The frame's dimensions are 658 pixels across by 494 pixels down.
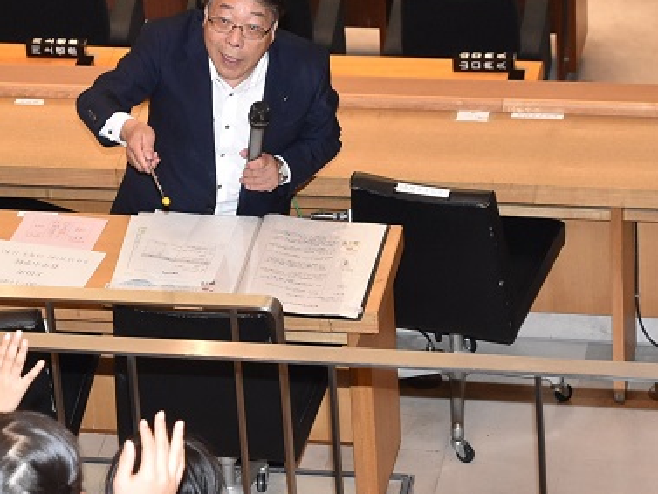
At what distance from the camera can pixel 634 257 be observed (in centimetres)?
1254

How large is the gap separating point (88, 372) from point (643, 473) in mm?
1735

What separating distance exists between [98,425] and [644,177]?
67.2 inches

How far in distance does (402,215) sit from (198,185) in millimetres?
661

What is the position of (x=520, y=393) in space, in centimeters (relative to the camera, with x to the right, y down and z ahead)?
(55, 42, 1254)

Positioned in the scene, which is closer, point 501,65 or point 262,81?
point 262,81

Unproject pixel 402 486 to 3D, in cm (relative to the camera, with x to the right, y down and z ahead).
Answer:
(20, 64, 1172)

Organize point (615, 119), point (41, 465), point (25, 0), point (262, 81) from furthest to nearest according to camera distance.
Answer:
point (25, 0) → point (615, 119) → point (262, 81) → point (41, 465)

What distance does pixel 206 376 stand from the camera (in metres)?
10.6

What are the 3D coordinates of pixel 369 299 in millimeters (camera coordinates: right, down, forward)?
(96, 126, 10507)

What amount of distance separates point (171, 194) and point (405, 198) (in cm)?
63

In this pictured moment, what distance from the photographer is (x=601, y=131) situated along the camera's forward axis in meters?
12.5

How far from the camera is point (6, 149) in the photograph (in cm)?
1268

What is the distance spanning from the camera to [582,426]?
12234mm

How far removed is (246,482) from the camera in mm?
9169

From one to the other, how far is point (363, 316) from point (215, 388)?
0.45 metres

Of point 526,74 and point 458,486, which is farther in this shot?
point 526,74

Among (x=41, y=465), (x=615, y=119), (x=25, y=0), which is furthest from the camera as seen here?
(x=25, y=0)

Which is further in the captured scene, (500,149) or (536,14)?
(536,14)

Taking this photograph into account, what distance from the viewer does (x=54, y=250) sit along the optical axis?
11.0m

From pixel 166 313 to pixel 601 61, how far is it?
22.9 ft

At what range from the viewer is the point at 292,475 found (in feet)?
31.0

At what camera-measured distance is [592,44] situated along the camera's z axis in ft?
56.8
